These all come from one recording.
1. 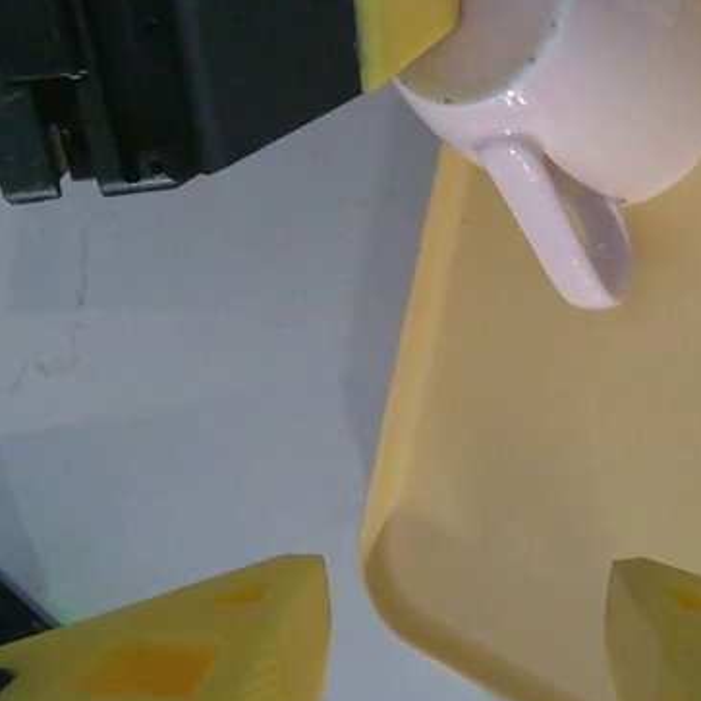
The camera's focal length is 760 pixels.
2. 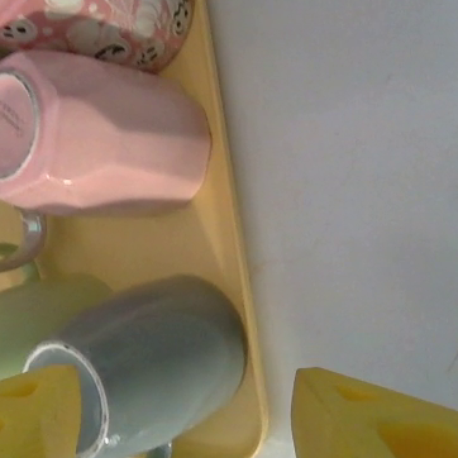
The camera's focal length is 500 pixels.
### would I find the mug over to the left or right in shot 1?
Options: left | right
right

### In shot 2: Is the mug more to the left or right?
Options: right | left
left

